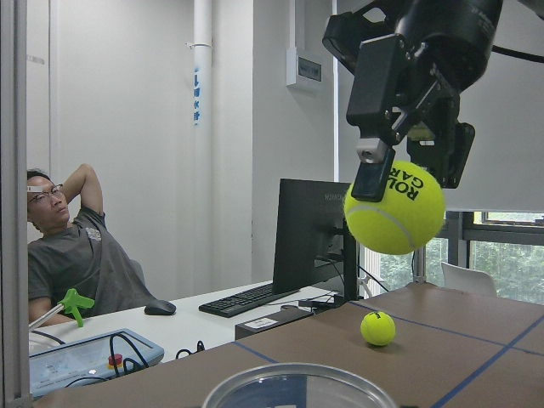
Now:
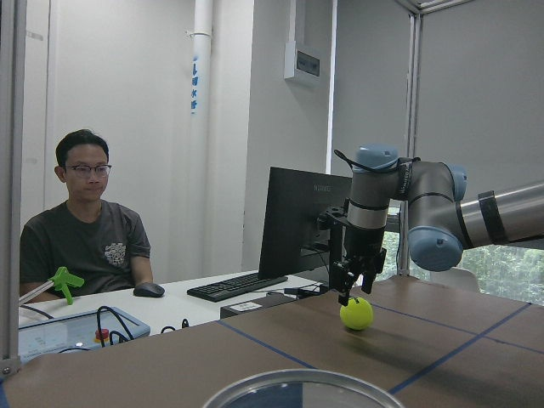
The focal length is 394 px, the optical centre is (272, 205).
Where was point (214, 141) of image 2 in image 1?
[219, 151]
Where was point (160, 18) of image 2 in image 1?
[159, 31]
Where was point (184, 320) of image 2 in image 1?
[199, 343]
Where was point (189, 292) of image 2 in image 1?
[201, 308]
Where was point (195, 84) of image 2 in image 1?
[197, 95]
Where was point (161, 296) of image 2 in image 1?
[173, 313]
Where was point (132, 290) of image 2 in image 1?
[143, 308]
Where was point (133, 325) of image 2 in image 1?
[147, 347]
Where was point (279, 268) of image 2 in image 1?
[293, 281]
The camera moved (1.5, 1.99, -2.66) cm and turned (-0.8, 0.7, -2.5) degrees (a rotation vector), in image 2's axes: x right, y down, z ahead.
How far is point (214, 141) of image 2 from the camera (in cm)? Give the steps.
Same point in image 1: (219, 151)
Lens distortion: small
With the camera's turn undone = (219, 151) rotated by (0.8, -0.7, 2.5) degrees = (217, 143)
Shift in x = 217 − 214 = 3 px, too small to triangulate
Depth by eye ≈ 268.6 cm
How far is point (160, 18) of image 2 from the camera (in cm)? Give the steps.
Same point in image 1: (159, 31)
Lens distortion: small
With the camera's turn undone = (159, 31) rotated by (0.8, -0.7, 2.5) degrees = (161, 19)
Shift in x = 161 − 160 = 1 px, too small to triangulate
Depth by eye ≈ 269.8 cm
